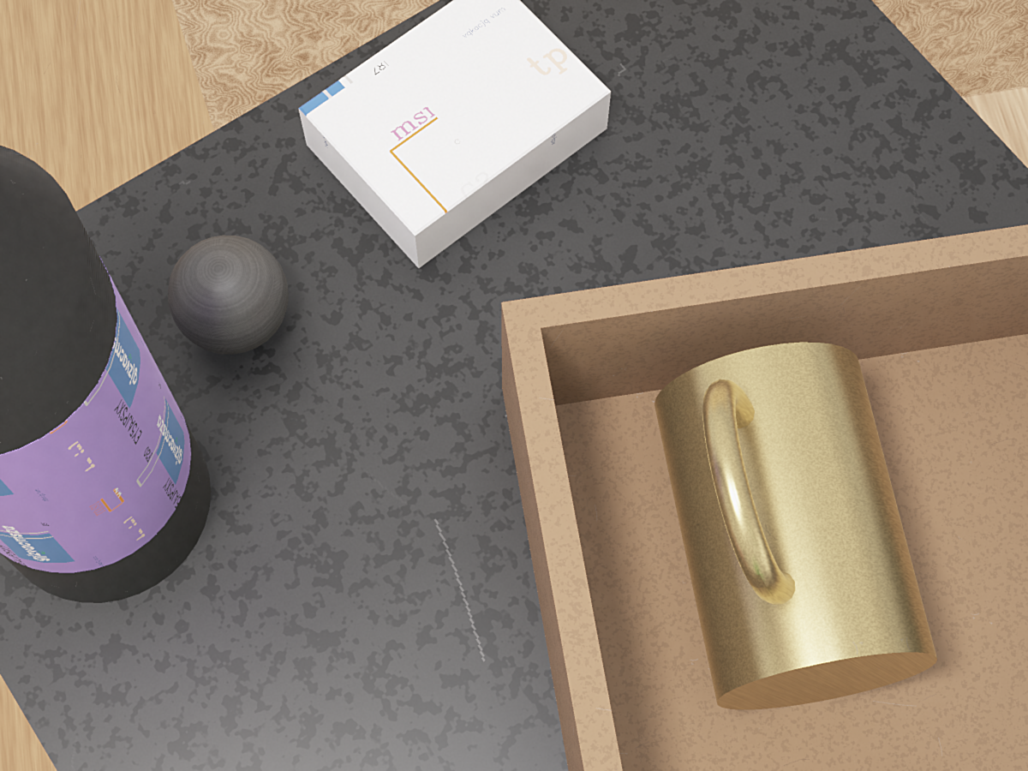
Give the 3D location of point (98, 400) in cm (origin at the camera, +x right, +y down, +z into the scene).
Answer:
(-11.2, 0.4, 43.9)

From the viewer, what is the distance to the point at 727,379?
522mm

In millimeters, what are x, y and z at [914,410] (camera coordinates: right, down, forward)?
(145, 9, 589)

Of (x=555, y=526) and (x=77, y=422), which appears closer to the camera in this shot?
(x=77, y=422)

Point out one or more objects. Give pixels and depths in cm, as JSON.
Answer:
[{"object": "box", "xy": [455, 121], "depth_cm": 60.5}, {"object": "ball", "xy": [228, 295], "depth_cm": 56.4}]

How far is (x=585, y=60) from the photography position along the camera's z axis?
648 mm

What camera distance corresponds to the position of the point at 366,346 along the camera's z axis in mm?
601

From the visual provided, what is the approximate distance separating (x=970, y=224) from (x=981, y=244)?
0.297 feet

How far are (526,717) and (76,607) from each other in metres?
0.160

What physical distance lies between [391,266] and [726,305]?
0.143 meters

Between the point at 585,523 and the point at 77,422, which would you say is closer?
the point at 77,422

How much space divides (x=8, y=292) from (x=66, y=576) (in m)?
0.173

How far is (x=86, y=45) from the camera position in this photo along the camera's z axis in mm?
1495

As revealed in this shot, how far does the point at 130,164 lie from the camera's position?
144.9 cm

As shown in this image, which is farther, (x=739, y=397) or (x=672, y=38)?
(x=672, y=38)

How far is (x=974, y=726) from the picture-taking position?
1.796 feet

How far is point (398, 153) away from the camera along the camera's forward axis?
0.599 meters

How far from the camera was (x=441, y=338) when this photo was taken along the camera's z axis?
1.977ft
